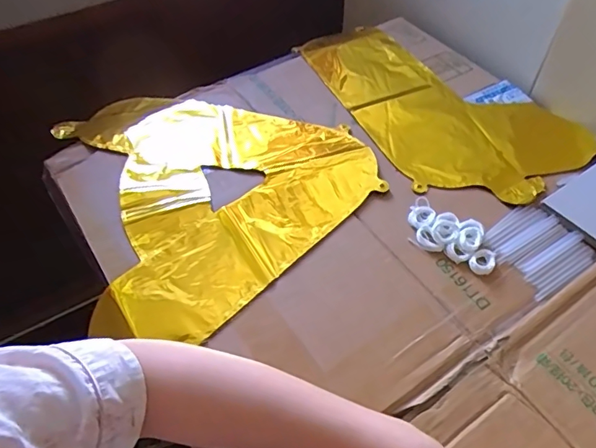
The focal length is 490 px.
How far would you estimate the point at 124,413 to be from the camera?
1.033ft

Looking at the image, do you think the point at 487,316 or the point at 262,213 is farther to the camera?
the point at 262,213

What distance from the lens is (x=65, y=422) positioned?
28.4cm

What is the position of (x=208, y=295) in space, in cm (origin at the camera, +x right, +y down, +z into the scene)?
(-8.7, 6.9, 47.4)

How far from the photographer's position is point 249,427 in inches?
13.25

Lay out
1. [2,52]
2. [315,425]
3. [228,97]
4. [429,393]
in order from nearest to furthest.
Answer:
[315,425] → [429,393] → [228,97] → [2,52]

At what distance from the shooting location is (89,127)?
65.2cm

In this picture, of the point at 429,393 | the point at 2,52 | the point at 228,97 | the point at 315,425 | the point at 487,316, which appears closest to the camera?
the point at 315,425

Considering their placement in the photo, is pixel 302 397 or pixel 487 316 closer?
pixel 302 397

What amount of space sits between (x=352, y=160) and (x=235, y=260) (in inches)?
7.30

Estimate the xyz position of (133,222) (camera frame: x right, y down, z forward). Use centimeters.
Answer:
(-17.7, -0.2, 52.6)

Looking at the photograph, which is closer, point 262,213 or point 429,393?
point 429,393

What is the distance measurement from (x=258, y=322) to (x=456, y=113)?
1.249 feet

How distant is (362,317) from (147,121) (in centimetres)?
37.5

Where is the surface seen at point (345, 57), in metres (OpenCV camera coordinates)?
(0.070, -0.246, 0.721)

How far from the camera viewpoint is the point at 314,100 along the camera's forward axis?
650 millimetres

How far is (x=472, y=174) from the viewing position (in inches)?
22.39

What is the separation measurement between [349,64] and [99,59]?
61.6cm

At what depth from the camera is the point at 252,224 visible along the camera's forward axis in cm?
51.7

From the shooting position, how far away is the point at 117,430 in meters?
0.31

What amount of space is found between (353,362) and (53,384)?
0.24 metres

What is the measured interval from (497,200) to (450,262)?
0.357ft

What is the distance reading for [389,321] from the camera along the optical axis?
1.475ft
